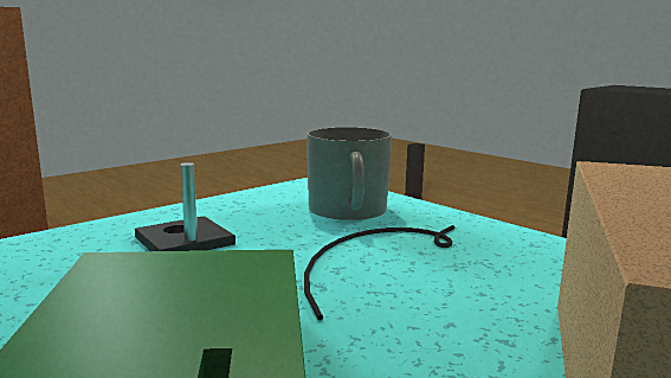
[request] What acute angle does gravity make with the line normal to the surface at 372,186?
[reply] 88 deg
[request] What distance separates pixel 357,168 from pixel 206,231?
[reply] 0.142 metres
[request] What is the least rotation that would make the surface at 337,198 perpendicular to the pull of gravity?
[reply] 88 deg
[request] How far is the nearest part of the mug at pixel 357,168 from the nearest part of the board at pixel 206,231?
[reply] 0.104 metres
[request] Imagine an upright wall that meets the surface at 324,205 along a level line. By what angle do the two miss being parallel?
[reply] 2 deg
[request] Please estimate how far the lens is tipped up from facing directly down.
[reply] 75 deg
